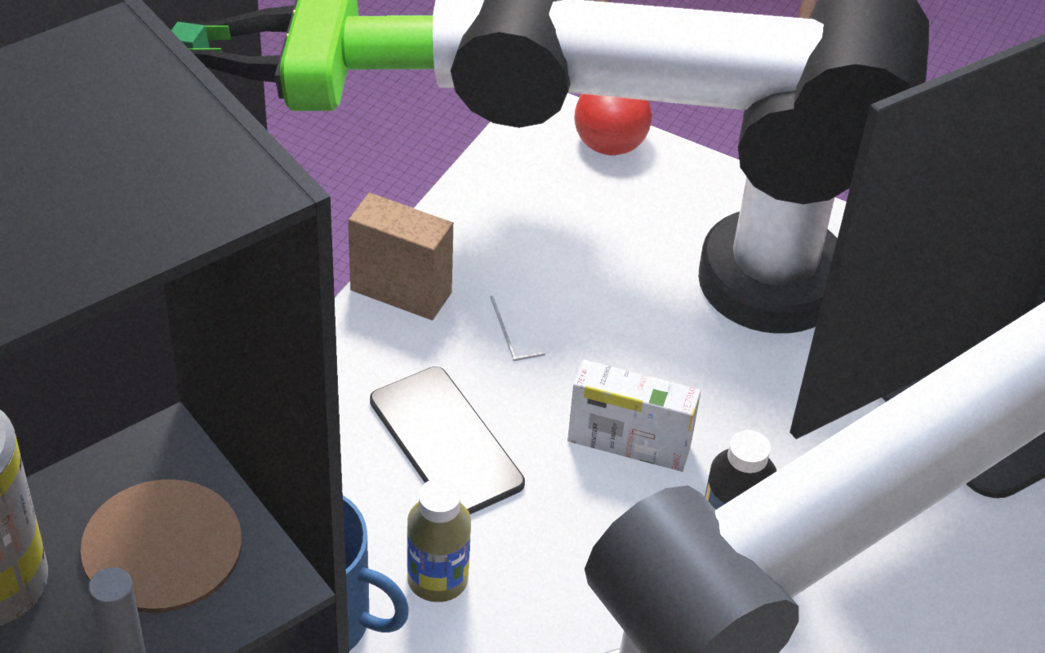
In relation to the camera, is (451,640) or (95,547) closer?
(95,547)

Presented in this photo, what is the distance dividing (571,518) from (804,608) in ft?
0.630

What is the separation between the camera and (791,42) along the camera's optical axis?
4.568 ft

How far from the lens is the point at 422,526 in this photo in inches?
50.93

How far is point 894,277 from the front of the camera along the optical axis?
4.154 feet

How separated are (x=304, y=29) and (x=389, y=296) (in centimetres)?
23.6

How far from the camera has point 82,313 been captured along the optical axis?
725mm

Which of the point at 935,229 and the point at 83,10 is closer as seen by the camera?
the point at 935,229

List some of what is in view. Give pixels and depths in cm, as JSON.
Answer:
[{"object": "phone", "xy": [446, 437], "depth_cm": 144.4}]

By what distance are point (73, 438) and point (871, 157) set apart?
1.076 meters

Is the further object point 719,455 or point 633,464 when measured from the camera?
point 633,464

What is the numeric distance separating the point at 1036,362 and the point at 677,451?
0.452 m

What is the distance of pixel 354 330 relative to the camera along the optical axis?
1.530 meters

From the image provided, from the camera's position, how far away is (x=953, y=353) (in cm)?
140.0

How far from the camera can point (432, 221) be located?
150.0 cm

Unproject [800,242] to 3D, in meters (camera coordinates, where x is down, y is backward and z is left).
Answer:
(-0.070, -1.505, -0.233)

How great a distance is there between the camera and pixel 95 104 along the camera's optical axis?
80.8 centimetres

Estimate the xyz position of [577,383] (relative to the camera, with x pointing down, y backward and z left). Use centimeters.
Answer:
(4.4, -140.6, -4.3)
